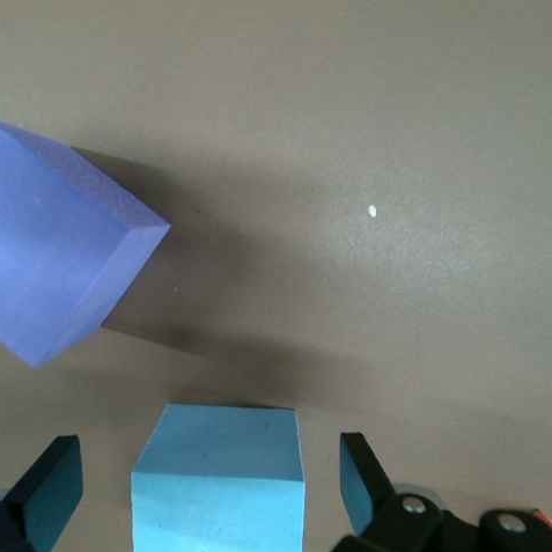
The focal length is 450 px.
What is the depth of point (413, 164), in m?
0.19
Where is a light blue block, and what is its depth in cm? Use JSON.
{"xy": [218, 477], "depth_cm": 15.8}
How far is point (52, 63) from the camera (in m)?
0.20
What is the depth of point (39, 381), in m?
0.22
